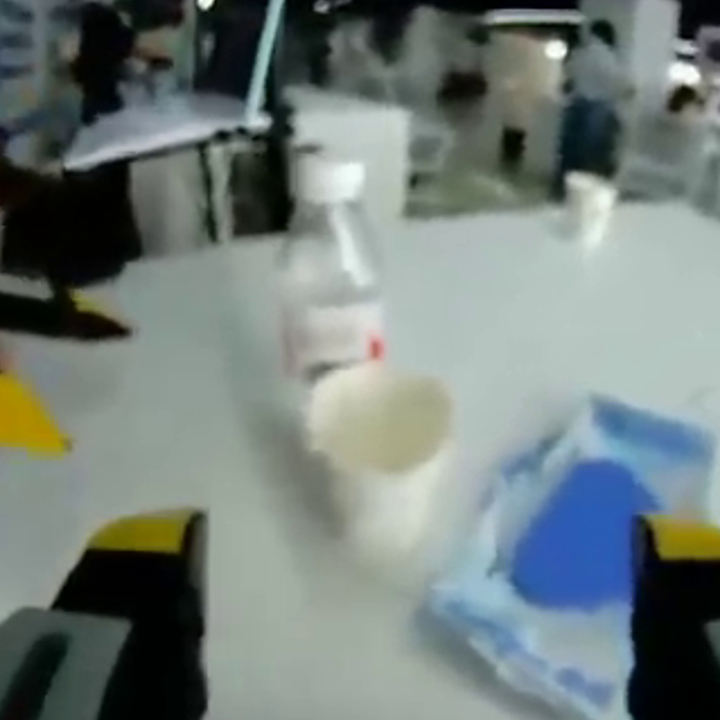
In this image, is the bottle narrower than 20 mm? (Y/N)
N
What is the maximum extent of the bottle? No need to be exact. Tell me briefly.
About 106 mm, I think.
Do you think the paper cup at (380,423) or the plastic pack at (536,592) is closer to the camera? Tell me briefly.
Going with the plastic pack.
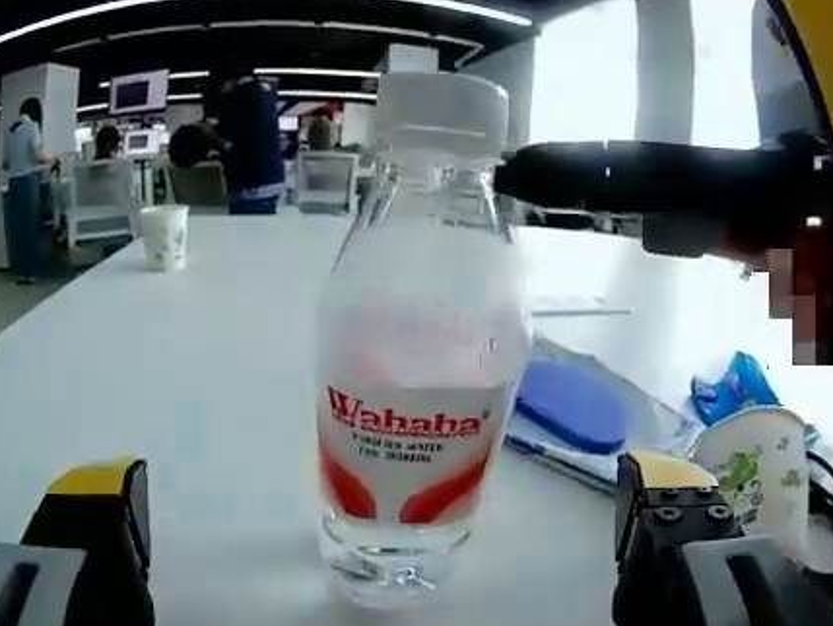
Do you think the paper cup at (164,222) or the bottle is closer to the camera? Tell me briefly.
Going with the bottle.
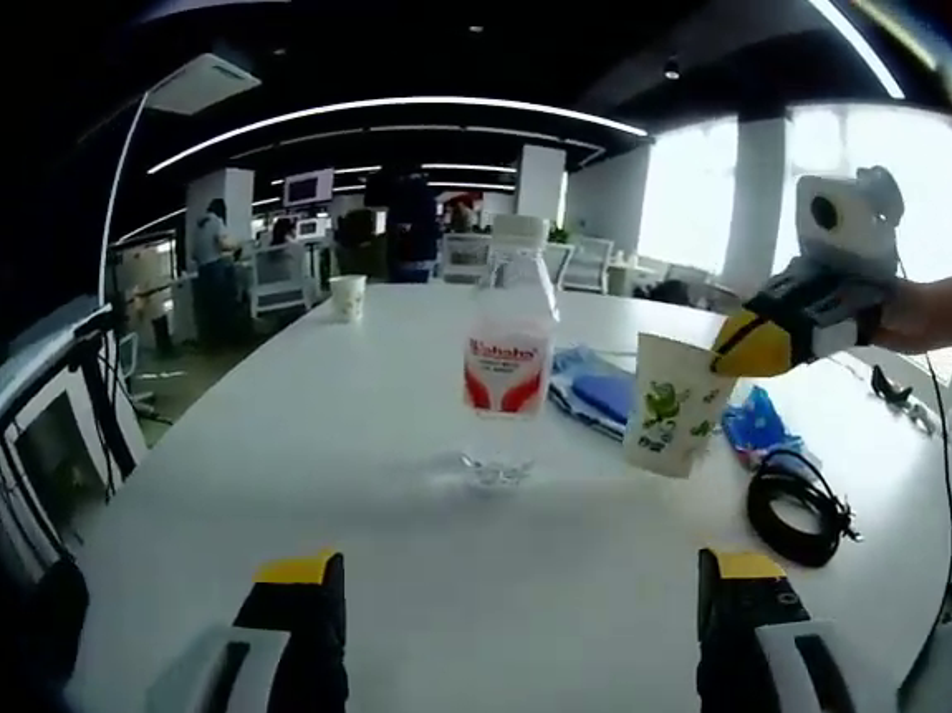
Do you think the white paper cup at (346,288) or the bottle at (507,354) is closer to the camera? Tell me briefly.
Going with the bottle.
